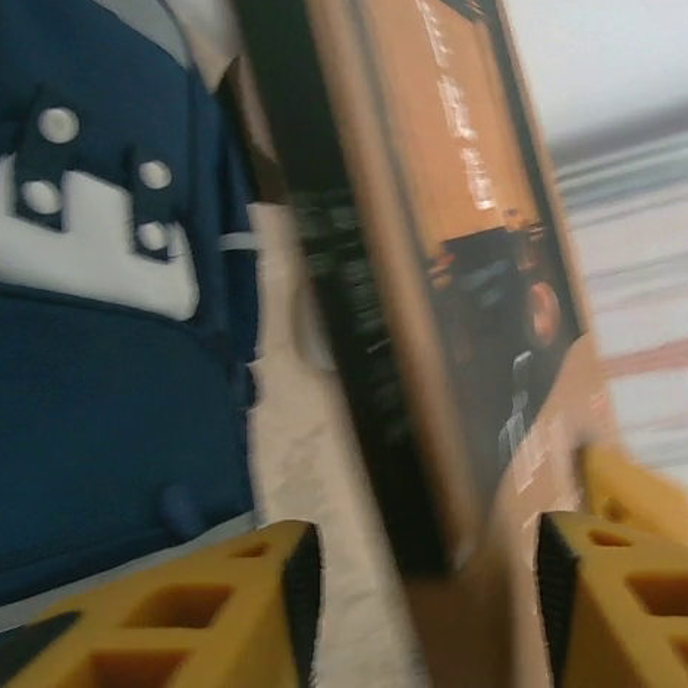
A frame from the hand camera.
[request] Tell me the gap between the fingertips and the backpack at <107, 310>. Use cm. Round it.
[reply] approx. 21 cm
